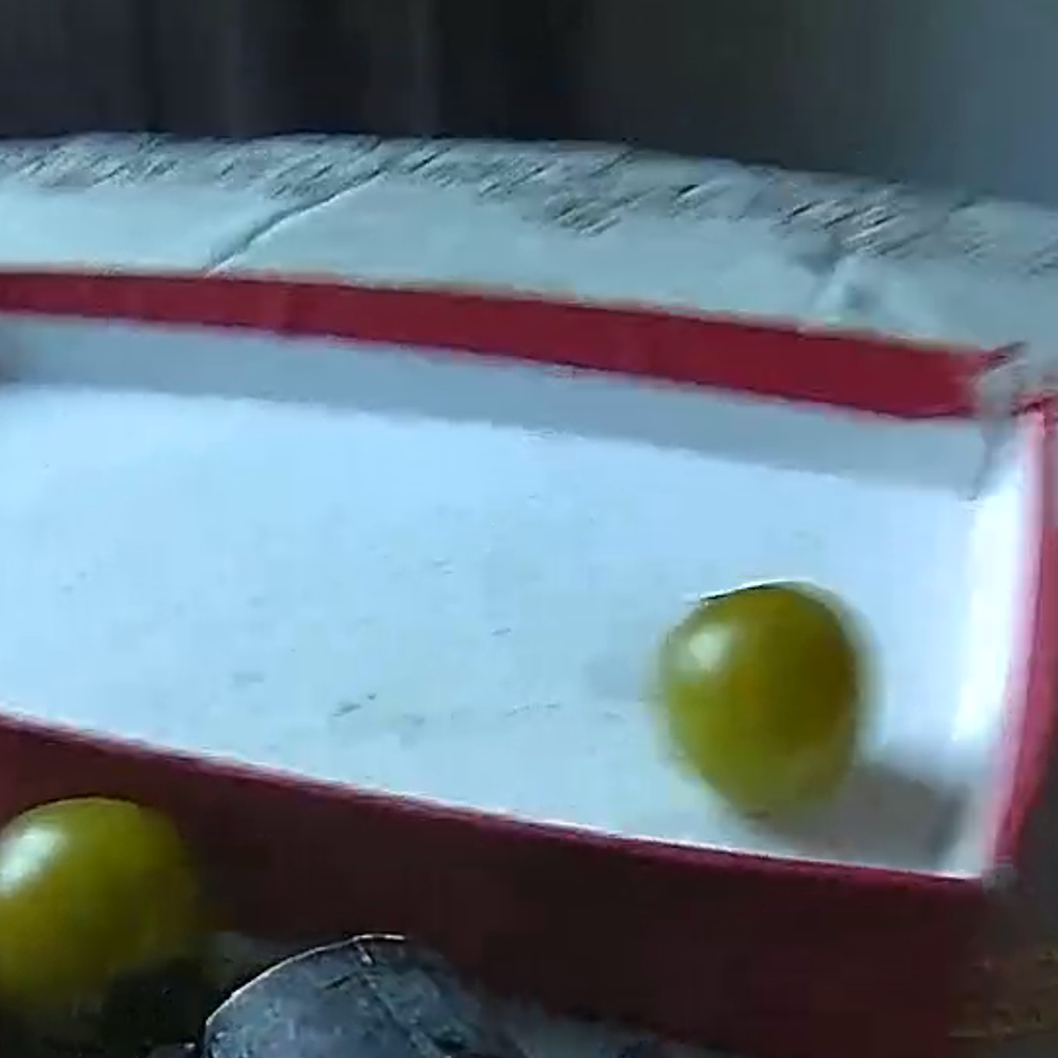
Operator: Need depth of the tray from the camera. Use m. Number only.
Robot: 0.297
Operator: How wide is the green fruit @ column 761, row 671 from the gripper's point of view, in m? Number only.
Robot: 0.031
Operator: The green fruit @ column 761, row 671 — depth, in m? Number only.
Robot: 0.209
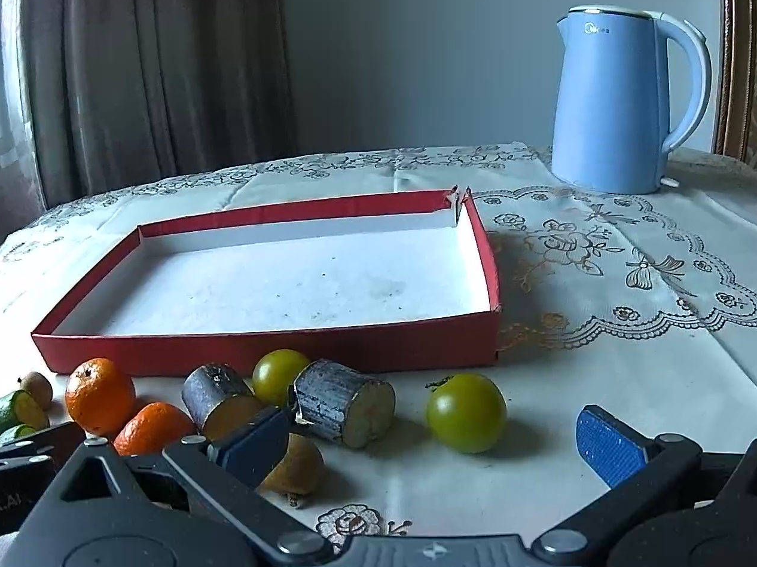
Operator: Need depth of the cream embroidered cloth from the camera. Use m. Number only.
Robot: 0.284
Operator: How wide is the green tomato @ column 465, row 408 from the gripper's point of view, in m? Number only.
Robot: 0.033
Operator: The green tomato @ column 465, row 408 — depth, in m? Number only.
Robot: 0.181
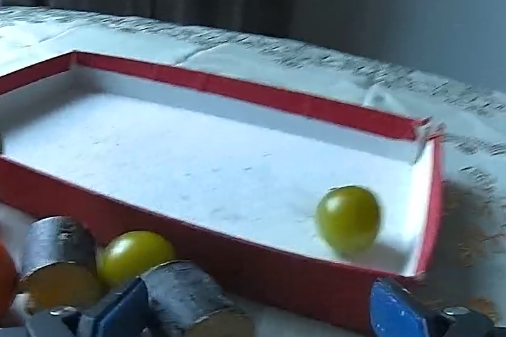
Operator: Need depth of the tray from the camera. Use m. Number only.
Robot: 0.315
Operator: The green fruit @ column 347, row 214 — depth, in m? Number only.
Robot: 0.228
